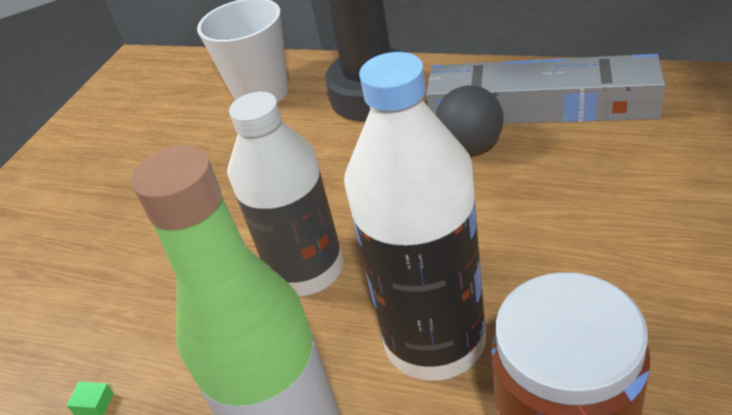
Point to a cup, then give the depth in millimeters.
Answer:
(249, 53), 661 millimeters

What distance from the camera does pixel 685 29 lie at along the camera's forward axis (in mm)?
2200

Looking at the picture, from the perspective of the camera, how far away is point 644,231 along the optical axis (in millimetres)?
515

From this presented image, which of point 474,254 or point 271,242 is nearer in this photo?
point 474,254

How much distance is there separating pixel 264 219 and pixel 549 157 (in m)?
0.252

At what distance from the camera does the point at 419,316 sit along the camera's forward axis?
0.410 meters

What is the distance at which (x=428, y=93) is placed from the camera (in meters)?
0.622

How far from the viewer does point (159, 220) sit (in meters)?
0.270

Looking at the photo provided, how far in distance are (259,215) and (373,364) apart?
0.123m

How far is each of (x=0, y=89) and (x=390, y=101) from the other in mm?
2713

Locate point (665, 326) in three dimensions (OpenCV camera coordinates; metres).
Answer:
(0.190, 0.075, 0.455)

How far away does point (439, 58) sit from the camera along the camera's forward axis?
0.726 meters

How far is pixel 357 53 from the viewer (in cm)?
63.4

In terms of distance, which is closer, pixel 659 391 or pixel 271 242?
pixel 659 391

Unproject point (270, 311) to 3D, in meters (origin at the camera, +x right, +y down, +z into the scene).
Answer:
(-0.041, 0.045, 0.311)

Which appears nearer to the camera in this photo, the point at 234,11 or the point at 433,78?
the point at 433,78

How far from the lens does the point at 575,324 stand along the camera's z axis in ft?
1.073

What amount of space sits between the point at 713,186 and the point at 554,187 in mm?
115
